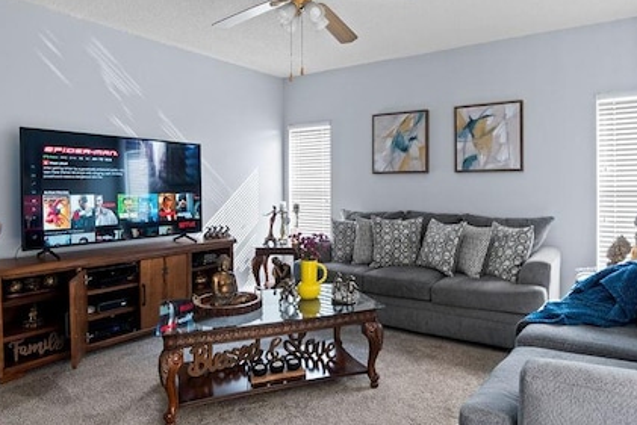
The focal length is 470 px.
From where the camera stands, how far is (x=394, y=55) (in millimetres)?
4810

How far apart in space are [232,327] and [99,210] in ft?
6.46

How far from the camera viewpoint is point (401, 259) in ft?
13.9

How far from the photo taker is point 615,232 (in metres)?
3.74

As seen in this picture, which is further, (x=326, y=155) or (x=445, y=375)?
(x=326, y=155)

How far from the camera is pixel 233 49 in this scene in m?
4.72

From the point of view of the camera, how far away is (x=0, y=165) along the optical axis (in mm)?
3682

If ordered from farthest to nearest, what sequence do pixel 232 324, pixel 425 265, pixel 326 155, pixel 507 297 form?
1. pixel 326 155
2. pixel 425 265
3. pixel 507 297
4. pixel 232 324

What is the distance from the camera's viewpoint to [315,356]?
3.14 meters

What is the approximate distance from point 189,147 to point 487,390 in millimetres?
3638

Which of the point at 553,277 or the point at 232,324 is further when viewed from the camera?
the point at 553,277

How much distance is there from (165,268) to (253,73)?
101 inches

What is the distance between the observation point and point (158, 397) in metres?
2.97

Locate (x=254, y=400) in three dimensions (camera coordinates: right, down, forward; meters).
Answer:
(-0.35, 1.06, 2.84)

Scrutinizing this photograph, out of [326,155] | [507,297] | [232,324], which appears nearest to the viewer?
[232,324]

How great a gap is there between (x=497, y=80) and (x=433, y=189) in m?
1.25

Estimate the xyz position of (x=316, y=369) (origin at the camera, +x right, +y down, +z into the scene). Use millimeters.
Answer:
(6, 959, 3013)

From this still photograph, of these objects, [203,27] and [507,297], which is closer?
[507,297]

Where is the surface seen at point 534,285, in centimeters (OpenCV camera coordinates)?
(162, 54, 342)

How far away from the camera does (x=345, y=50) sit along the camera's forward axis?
4.65 meters

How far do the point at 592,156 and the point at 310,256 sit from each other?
8.34 feet

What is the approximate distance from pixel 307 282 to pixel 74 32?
9.41ft

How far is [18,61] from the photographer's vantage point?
3.71 metres
